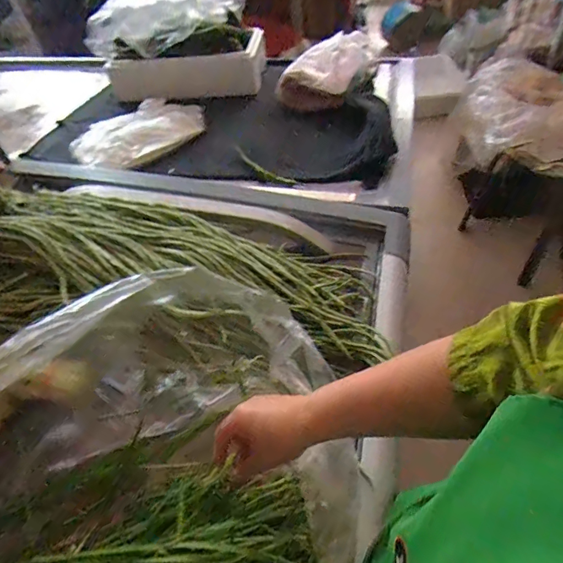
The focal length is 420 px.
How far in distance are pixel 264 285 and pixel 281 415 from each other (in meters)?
0.24

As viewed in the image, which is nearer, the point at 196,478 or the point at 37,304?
the point at 196,478

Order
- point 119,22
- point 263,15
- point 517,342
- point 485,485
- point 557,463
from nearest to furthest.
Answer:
point 557,463
point 485,485
point 517,342
point 119,22
point 263,15

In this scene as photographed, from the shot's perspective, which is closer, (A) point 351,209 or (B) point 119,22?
(A) point 351,209

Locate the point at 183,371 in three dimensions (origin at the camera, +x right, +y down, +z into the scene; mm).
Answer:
(-123, 113, 536)

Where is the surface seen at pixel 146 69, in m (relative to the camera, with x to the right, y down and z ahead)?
(-0.367, -0.576, 1.151)

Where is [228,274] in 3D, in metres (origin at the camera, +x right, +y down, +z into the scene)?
(-0.075, -0.011, 0.601)

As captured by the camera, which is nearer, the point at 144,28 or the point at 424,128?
the point at 144,28

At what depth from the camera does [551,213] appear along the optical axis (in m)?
1.80

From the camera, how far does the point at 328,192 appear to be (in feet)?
2.72

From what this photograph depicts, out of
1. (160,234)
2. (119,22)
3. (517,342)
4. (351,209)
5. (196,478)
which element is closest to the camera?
(517,342)

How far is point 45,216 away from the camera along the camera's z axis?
64.5 centimetres

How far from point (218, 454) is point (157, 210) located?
40.9 centimetres

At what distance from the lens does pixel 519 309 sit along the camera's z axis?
31.4cm

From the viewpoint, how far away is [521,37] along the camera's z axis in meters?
2.17

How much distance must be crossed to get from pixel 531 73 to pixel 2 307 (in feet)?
7.16

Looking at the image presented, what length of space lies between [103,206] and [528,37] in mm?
2424

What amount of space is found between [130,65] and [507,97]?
60.97 inches

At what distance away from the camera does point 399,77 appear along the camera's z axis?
1211 millimetres

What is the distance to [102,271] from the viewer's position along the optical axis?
1.926ft

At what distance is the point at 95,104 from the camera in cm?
120.8

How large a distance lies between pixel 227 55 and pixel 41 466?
3.409 feet

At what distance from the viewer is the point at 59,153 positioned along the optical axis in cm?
96.2
